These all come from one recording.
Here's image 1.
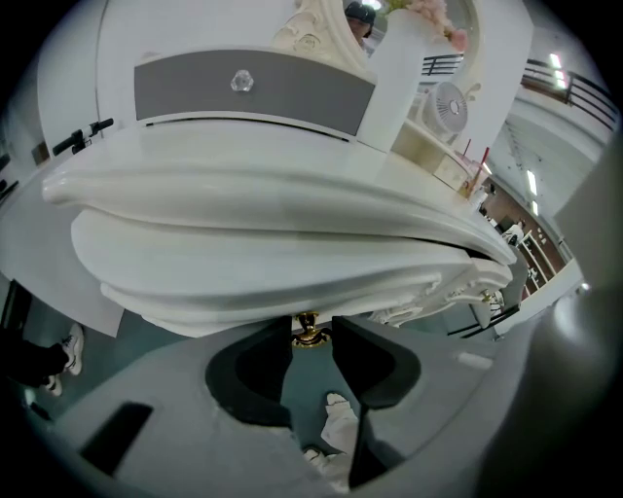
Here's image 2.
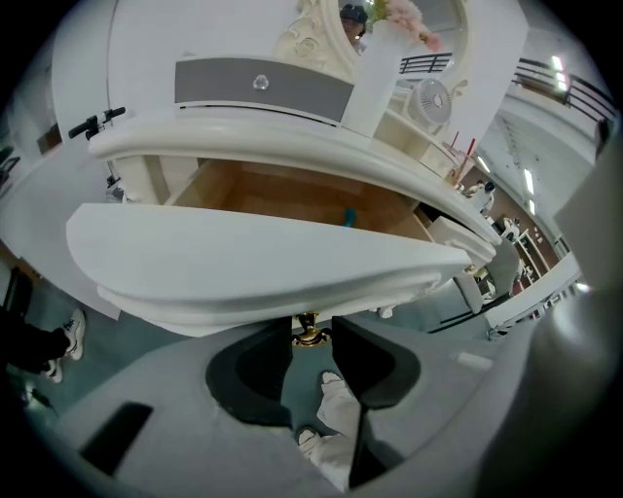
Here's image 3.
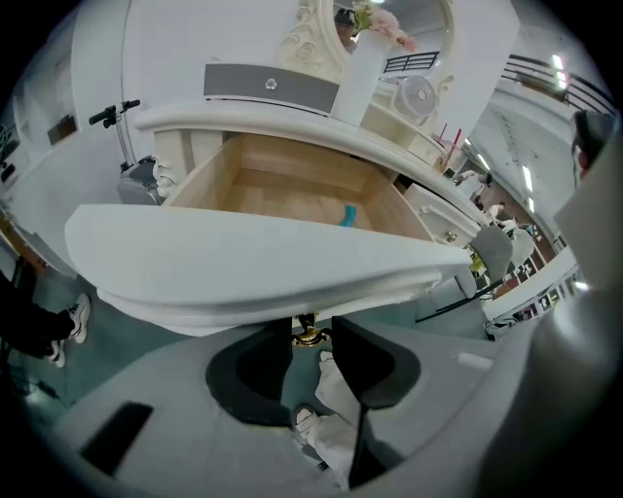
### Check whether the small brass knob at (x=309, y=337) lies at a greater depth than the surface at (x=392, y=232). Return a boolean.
False

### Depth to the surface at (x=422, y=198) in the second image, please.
0.171 m.

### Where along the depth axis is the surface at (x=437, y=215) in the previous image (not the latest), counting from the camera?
0.207 m.

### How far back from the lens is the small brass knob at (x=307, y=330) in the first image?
0.092 m.

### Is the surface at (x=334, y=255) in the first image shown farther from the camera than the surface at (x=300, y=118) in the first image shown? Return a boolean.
False

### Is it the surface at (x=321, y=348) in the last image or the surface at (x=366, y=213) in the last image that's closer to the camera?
The surface at (x=366, y=213) in the last image.

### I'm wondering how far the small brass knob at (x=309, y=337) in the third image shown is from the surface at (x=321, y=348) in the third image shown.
0.714 m.

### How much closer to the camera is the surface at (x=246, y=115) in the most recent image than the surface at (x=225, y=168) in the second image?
0.046 m.

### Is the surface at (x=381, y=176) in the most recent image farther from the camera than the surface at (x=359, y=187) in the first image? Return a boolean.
True

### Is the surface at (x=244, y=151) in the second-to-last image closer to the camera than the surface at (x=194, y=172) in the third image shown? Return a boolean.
True

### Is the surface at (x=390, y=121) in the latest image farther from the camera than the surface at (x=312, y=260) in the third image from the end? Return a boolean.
True

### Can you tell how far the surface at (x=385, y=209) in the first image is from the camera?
0.076 m.

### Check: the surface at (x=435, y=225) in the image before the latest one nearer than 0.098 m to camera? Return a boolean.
False

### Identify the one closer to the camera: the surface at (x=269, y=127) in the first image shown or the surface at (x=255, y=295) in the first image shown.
The surface at (x=255, y=295) in the first image shown.

